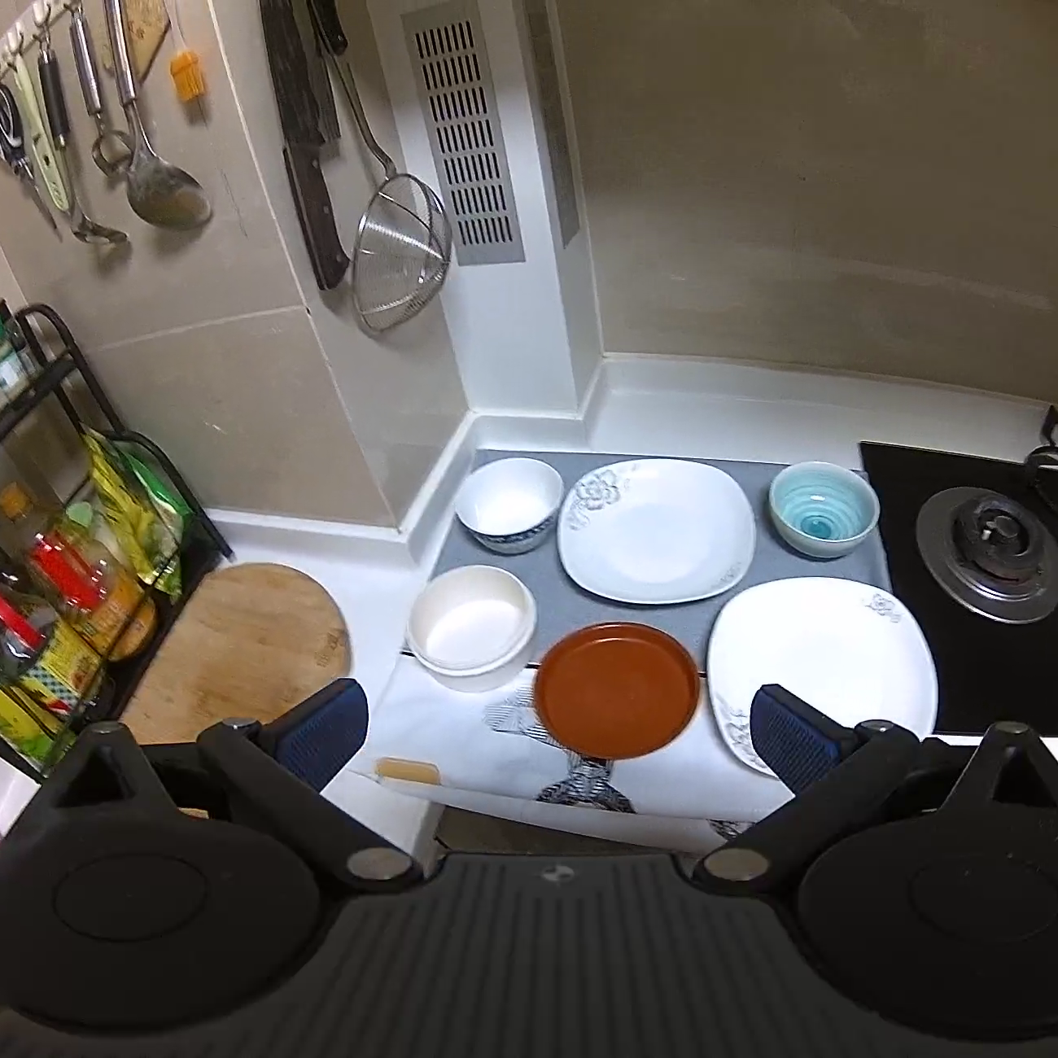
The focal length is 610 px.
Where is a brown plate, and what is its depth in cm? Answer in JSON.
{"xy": [617, 691], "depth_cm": 55.3}
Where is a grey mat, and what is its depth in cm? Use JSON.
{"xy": [802, 561], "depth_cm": 62.9}
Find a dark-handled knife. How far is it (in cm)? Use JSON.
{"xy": [315, 188], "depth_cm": 40.0}
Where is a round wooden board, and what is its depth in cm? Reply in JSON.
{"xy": [240, 642], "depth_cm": 64.0}
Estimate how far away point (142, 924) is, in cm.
4.3
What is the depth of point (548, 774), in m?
0.495
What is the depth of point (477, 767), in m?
0.507
